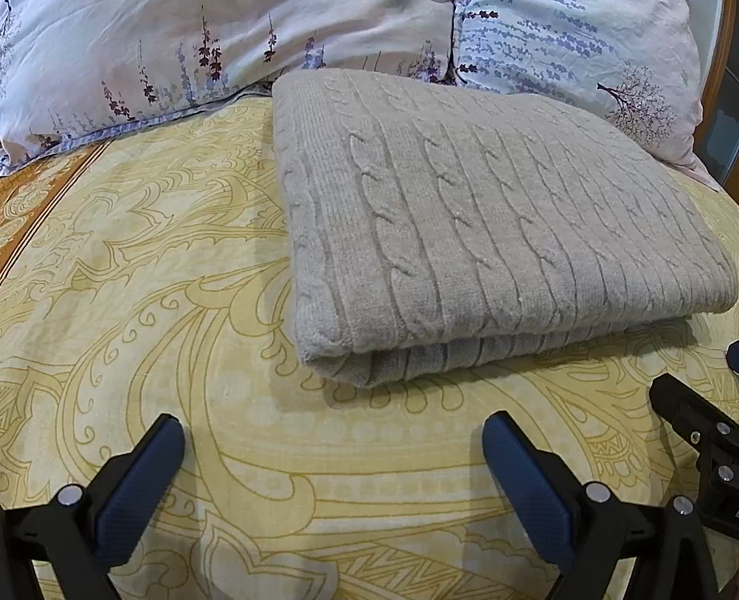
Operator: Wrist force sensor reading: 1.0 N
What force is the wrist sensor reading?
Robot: 1.0 N
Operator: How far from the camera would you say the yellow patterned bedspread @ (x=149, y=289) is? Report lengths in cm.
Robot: 14.3
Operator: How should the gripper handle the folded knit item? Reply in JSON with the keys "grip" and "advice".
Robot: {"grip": "gentle but secure", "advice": "Pinch through the folded layers and lift slowly so it does not unfold or snag."}
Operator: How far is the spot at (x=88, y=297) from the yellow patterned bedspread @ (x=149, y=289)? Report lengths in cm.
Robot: 3.7
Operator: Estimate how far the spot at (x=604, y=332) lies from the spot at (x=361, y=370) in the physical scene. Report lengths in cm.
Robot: 11.5
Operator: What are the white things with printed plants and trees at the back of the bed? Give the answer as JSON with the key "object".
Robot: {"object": "pillows"}
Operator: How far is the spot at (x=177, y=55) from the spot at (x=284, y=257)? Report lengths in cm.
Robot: 24.2
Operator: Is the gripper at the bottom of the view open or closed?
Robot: Open
